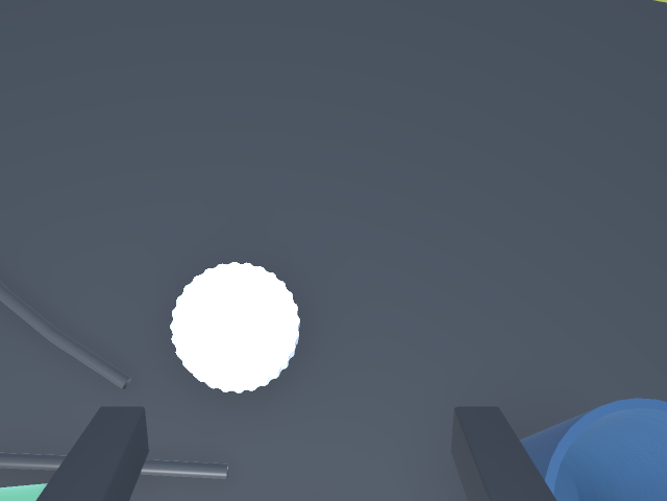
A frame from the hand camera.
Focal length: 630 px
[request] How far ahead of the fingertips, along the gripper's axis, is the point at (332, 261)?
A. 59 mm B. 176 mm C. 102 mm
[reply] B
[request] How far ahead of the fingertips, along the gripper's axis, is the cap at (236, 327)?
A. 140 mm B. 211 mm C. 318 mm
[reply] A
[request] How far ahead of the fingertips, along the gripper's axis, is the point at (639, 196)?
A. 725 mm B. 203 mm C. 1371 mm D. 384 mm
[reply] B
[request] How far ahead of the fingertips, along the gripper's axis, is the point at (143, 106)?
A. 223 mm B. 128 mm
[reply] A
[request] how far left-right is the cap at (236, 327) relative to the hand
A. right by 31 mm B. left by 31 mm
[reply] B
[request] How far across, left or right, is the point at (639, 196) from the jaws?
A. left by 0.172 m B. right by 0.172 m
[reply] B
